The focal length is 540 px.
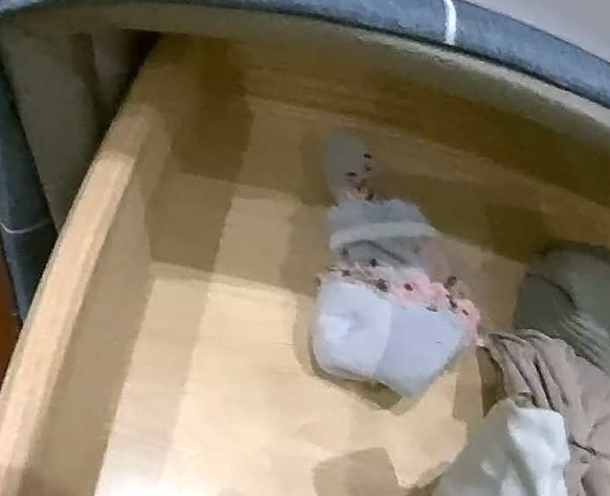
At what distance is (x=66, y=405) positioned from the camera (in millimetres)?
141

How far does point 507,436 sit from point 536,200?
0.692ft

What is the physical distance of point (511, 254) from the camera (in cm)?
28.1

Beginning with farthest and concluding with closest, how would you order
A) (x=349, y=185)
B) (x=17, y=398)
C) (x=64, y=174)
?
(x=349, y=185) > (x=64, y=174) > (x=17, y=398)

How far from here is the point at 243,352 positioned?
0.720 feet

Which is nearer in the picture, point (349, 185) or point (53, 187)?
point (53, 187)

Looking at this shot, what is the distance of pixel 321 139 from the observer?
295mm

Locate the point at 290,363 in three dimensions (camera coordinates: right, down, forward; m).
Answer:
(-0.006, 0.048, 0.221)

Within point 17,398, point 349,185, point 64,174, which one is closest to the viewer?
point 17,398

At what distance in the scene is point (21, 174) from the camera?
18.8cm

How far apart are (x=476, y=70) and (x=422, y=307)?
11.1cm

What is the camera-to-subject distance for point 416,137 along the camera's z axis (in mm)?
303

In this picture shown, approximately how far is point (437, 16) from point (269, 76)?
0.161 meters

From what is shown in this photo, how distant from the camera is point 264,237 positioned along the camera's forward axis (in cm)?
25.4

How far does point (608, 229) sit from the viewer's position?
312mm

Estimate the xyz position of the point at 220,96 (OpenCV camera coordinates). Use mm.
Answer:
(-44, -86, 290)

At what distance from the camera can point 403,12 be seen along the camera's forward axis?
132 mm

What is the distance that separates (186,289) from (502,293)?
158mm

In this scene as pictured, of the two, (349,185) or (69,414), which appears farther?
(349,185)

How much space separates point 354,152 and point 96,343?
6.79 inches

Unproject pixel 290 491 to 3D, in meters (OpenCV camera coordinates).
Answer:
(-0.004, 0.092, 0.191)

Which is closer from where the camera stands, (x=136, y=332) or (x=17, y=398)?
(x=17, y=398)

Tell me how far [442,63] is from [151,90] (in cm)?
11.5
